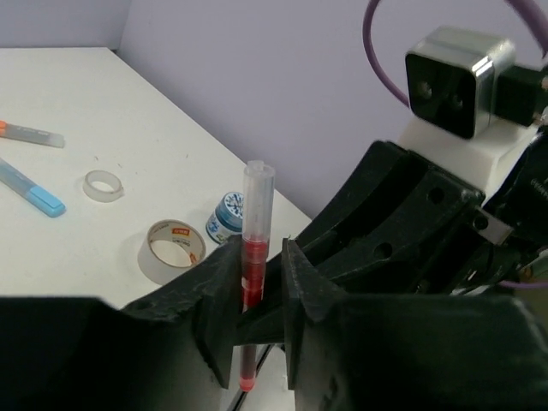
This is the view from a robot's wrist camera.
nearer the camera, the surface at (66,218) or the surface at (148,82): surface at (66,218)
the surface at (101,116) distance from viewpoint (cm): 62.8
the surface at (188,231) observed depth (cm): 50.4
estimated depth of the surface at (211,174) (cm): 68.9
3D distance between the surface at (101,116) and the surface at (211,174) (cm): 23.2
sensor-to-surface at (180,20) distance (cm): 75.1
